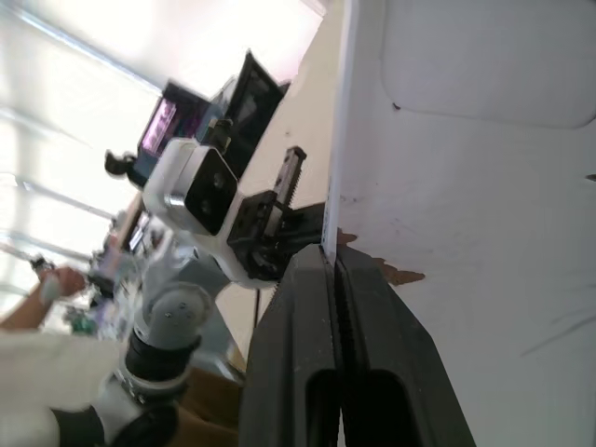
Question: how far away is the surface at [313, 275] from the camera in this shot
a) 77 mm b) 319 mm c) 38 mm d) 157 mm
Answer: a

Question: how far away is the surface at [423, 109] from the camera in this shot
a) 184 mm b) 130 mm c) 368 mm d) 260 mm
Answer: b

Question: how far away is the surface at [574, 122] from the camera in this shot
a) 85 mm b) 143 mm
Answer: b

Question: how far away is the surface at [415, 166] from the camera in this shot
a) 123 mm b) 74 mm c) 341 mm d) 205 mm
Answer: a

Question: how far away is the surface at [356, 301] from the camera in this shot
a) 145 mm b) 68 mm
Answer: b

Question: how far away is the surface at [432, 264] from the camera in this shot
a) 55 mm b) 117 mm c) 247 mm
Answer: b

